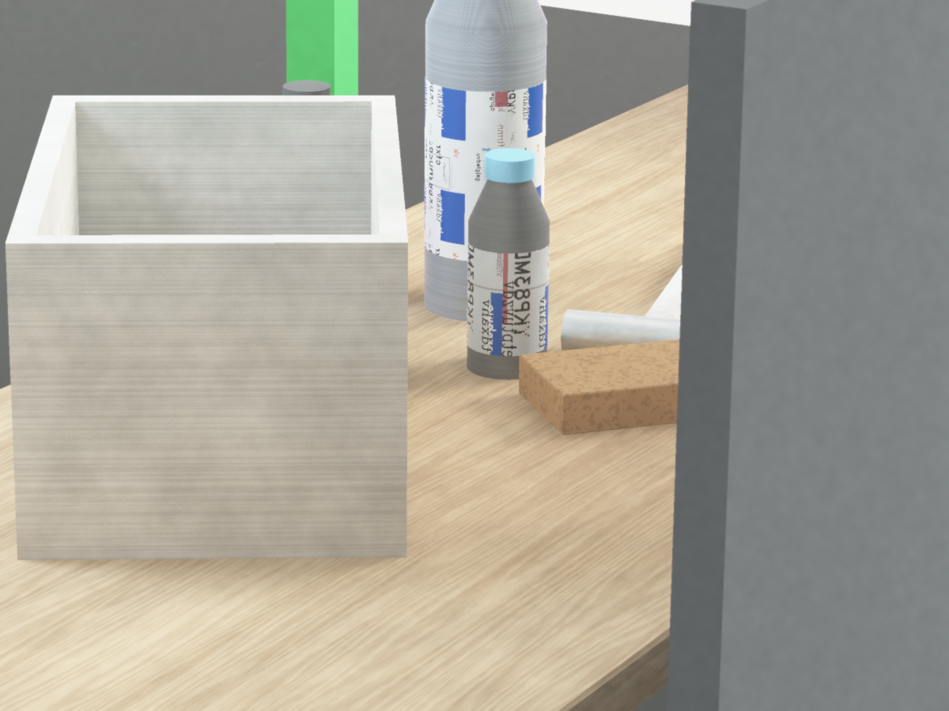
**Question:** Which is farther away in this picture, point (142, 551) or the bottle seen at (507, 268)?
**Answer:** The bottle seen at (507, 268).

**Question:** Tell me the distance from the viewpoint to the box seen at (603, 386). (in metres)
**Answer:** Approximately 1.82 meters.

**Question:** How far away from the viewer does point (585, 366) sit? (in metres)
**Answer:** Approximately 1.86 meters.

**Question:** From where this photo was taken, how far away is point (70, 176)? (in metres)
**Answer:** Approximately 1.81 meters.

**Question:** what's the gap in depth from point (485, 319) to point (361, 50)
(in metres)
**Answer:** Approximately 4.72 meters.

**Question:** how far is point (142, 551) from the box seen at (603, 386) in real life
(in metres)
**Answer:** Approximately 0.32 meters.

**Question:** Distance of point (608, 613) relative to the bottle seen at (507, 268)? (in metres)
**Answer:** Approximately 0.36 meters.

**Question:** Which has more distance from the camera: point (512, 201) or point (608, 613)?
**Answer:** Point (512, 201).

